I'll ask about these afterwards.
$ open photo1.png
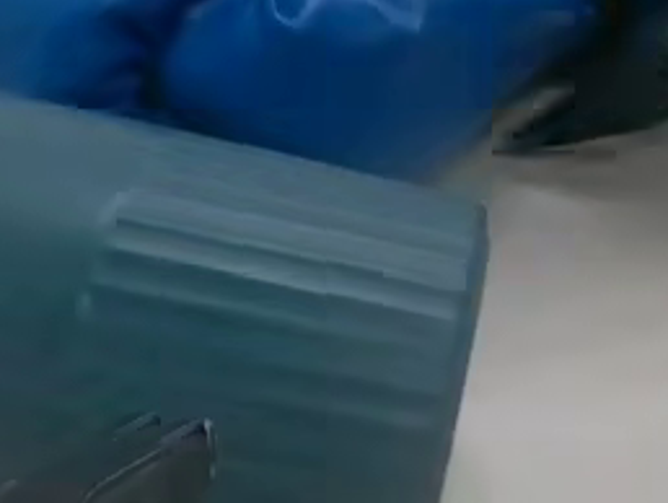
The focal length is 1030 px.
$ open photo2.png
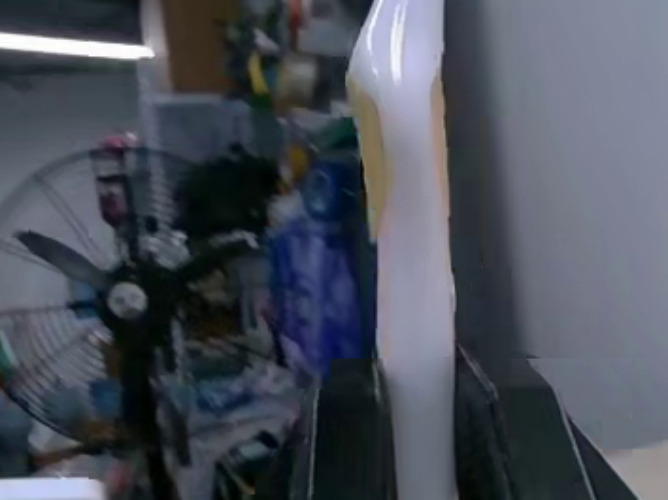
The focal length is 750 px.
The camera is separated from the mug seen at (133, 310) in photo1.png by 15.6 centimetres.
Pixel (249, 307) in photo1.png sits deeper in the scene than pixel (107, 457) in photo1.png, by 7.3 centimetres.
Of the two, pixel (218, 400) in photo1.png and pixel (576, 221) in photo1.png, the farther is pixel (576, 221) in photo1.png.
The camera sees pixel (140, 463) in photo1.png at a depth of 8.3 centimetres.
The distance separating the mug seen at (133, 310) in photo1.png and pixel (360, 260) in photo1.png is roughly 3.5 centimetres.
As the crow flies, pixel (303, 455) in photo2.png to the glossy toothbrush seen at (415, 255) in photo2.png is 2.8 centimetres.
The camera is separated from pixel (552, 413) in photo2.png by 7.1 centimetres.
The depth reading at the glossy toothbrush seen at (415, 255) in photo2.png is 8.7 centimetres.
